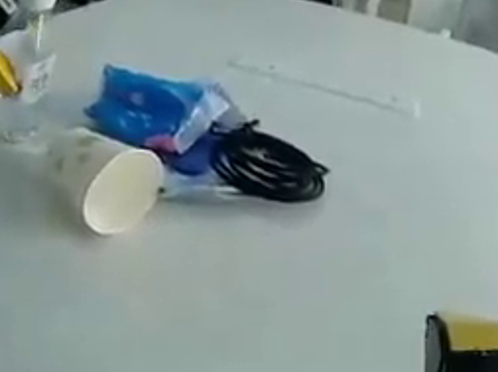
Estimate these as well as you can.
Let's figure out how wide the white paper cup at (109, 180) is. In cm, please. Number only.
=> 9.4
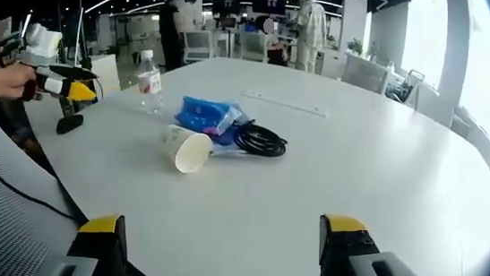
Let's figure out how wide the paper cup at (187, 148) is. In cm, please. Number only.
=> 8.6
